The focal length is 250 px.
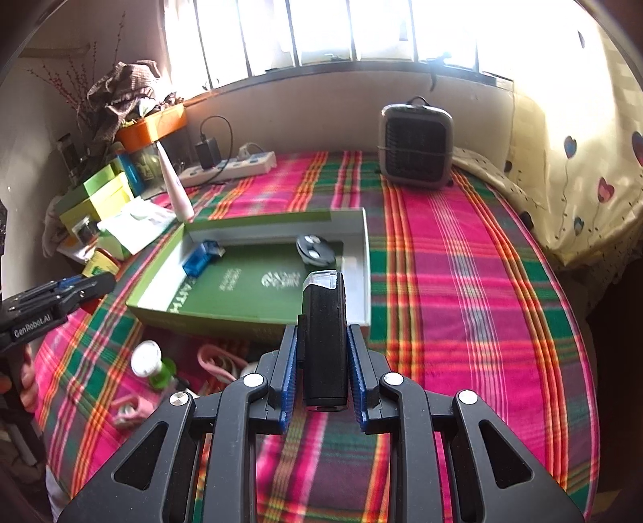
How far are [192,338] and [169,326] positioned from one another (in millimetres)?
28

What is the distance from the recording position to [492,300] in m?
0.197

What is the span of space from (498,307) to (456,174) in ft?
1.049

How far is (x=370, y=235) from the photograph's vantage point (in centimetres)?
28.6

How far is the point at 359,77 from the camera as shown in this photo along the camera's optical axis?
1.399 feet

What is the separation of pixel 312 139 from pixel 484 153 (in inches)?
16.71

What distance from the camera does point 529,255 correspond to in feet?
0.752

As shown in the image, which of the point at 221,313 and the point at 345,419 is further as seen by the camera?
the point at 221,313

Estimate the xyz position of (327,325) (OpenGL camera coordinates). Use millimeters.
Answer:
(3, -24, -107)

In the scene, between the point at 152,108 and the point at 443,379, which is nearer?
the point at 443,379

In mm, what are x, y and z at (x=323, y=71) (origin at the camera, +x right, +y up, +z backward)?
(9, 458, -438)

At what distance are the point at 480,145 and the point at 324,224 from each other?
459 mm

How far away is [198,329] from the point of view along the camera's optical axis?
0.198 metres

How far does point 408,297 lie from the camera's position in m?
0.216

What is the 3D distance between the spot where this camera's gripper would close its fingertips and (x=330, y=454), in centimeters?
8.6

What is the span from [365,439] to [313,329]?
0.320 ft

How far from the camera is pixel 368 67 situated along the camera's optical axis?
0.403 m

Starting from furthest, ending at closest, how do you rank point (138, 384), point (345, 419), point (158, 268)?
point (158, 268)
point (138, 384)
point (345, 419)

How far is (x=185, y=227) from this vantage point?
0.304 metres

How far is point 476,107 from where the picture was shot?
37.6cm

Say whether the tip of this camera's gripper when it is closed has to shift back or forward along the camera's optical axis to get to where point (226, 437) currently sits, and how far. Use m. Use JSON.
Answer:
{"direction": "back", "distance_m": 0.077}

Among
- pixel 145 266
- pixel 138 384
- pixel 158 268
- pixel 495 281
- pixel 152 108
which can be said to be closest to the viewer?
pixel 138 384

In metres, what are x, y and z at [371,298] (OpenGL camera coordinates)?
(0.047, -0.026, -0.221)

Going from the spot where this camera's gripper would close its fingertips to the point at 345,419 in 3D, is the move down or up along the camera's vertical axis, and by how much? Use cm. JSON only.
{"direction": "down", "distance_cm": 6.7}

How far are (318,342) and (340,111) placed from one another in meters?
0.564

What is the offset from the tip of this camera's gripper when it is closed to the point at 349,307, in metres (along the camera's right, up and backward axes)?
(0.025, 0.003, -0.086)

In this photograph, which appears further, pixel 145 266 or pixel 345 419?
pixel 145 266
